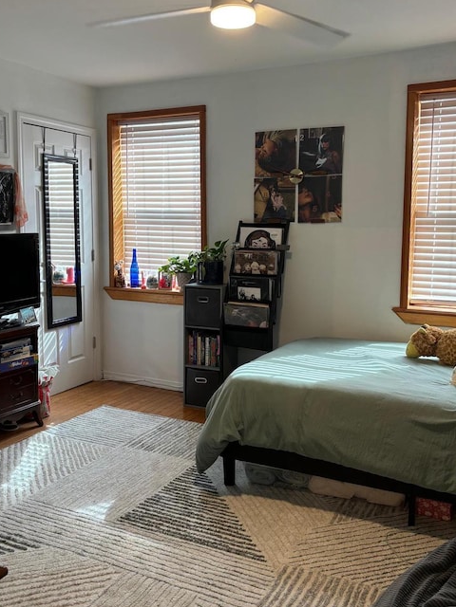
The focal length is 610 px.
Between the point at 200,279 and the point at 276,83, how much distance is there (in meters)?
1.58

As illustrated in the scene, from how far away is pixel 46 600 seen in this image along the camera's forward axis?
2.33 metres

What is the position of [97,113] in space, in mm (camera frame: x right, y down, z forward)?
(-1133, -1652, 5229)

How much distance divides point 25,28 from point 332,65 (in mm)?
2103

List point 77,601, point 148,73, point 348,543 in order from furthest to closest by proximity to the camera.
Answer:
point 148,73 > point 348,543 > point 77,601

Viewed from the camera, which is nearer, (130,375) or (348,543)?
(348,543)

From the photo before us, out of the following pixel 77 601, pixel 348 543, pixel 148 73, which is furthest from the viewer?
pixel 148 73

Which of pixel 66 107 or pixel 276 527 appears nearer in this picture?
pixel 276 527

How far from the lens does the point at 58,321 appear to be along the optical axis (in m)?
4.95

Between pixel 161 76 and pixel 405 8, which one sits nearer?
pixel 405 8

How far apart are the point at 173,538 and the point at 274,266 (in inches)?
89.0

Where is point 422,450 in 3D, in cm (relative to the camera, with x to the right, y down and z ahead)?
(88, 66, 278)

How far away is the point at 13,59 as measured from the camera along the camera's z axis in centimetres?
424

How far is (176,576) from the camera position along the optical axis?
99.0 inches

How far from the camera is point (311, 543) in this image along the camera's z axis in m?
2.79

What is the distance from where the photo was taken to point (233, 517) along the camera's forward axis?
9.91ft

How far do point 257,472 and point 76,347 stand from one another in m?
2.40

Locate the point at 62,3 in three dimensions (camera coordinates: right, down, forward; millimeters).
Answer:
(-861, -1562, 3120)

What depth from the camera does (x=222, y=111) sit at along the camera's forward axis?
4.76 m

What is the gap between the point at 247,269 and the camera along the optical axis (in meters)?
4.61

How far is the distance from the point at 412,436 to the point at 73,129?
363cm

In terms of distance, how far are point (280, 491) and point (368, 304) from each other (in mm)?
1649

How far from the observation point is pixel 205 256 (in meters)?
4.68
